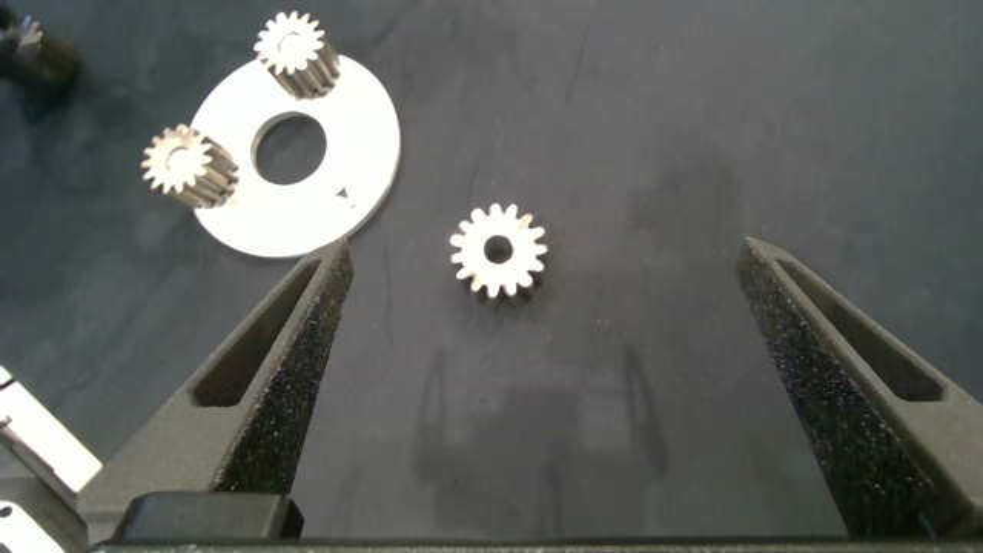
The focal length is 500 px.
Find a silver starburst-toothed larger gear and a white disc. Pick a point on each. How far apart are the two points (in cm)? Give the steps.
Silver starburst-toothed larger gear: pixel (499, 251), depth ≈ 27.4 cm
White disc: pixel (274, 221), depth ≈ 30.1 cm
Gap in the image plane ≈ 13.8 cm
Depth gap = 30.1 - 27.4 = 2.7 cm
Distance = √(gap in the image plane² + depth gap²) = √(13.8² + 2.7²) = 14.1 cm
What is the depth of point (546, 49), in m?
0.32
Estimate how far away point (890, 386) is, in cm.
8.5
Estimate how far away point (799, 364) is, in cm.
9.9
